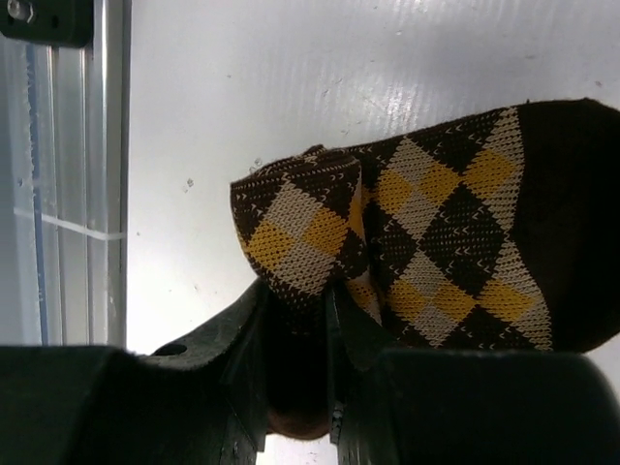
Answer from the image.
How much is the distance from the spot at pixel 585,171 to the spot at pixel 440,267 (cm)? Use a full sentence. The direct distance between the spot at pixel 585,171 and the spot at pixel 440,267 works out to 5.0 centimetres.
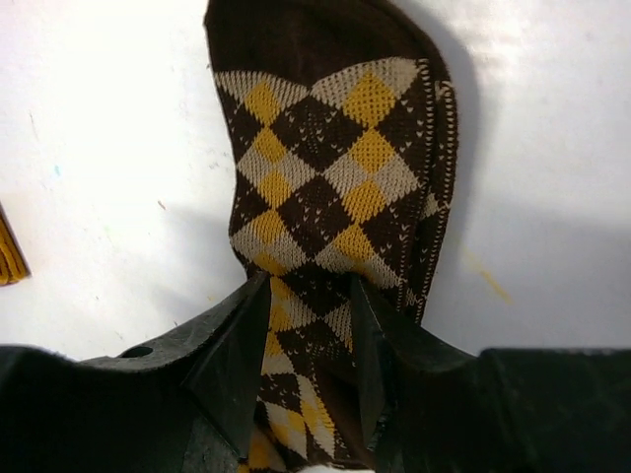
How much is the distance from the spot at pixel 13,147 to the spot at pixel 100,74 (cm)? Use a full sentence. The direct distance between the spot at pixel 13,147 and the spot at pixel 100,74 works out to 12.9 centimetres.
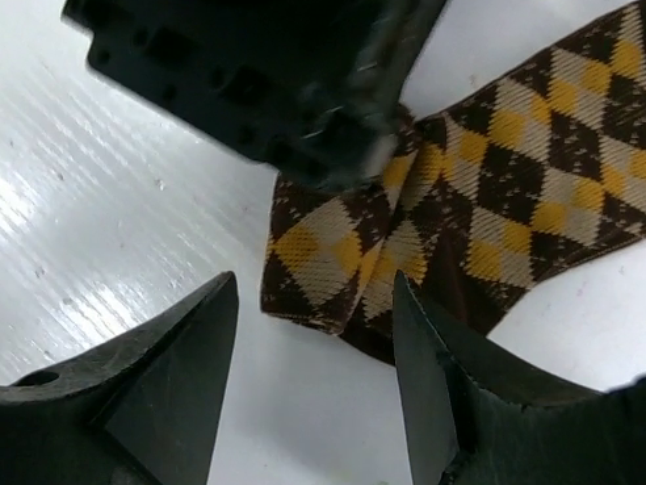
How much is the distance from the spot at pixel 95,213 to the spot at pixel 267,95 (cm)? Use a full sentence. The direct distance between the spot at pixel 95,213 and the spot at pixel 267,95 works out to 12.5 centimetres.
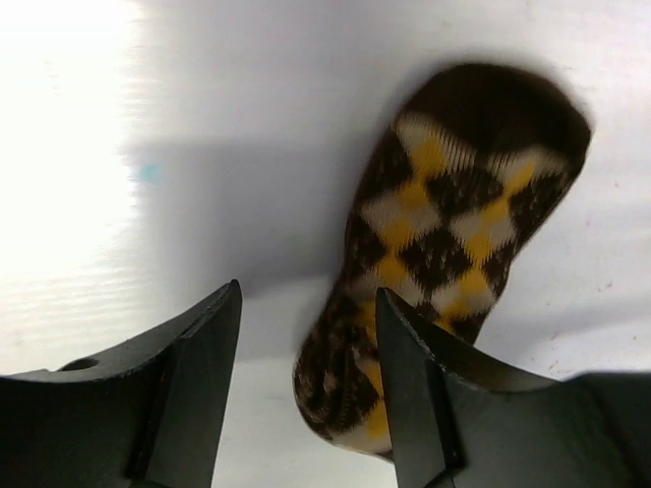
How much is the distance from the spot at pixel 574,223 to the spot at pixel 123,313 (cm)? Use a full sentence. The direct distance between the spot at pixel 574,223 and the spot at pixel 123,313 works out to 20.3 centimetres.
